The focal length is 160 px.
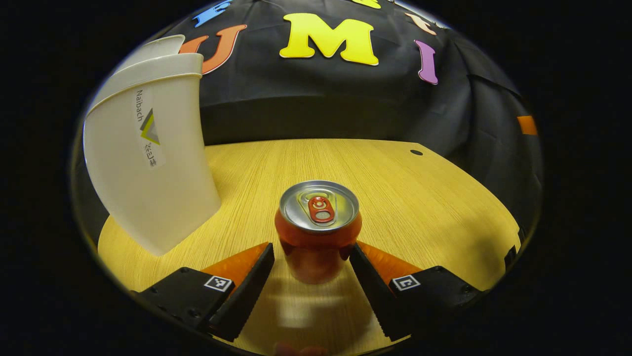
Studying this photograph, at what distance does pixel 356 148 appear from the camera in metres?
0.483

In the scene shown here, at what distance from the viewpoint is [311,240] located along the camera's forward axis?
88mm

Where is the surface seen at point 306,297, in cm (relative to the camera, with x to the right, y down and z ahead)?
(-0.9, 13.7, 12.4)

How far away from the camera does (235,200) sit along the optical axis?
26.2 cm

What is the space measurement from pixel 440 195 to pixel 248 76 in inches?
26.02

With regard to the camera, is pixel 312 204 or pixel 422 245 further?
pixel 422 245

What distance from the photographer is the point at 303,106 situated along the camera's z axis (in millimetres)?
465

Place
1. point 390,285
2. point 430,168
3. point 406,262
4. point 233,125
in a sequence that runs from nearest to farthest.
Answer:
point 390,285 → point 406,262 → point 430,168 → point 233,125

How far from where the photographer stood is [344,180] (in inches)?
12.75

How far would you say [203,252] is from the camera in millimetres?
157

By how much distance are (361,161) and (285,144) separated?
25.9cm

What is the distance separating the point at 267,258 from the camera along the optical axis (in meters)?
0.119

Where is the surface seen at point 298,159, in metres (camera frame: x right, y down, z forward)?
(-0.043, -0.068, 0.410)

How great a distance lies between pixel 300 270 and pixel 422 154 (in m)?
0.590

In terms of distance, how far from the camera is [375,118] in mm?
520

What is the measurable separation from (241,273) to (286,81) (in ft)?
1.779

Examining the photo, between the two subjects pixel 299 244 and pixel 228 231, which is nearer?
pixel 299 244

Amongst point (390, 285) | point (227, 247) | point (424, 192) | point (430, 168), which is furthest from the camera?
point (430, 168)

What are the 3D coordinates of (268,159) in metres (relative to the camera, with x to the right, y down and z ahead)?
(-0.126, -0.070, 0.409)

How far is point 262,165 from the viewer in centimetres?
37.6

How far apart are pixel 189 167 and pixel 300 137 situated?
1.398ft

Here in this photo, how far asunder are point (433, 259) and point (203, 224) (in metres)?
0.356

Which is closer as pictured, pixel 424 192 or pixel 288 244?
pixel 288 244
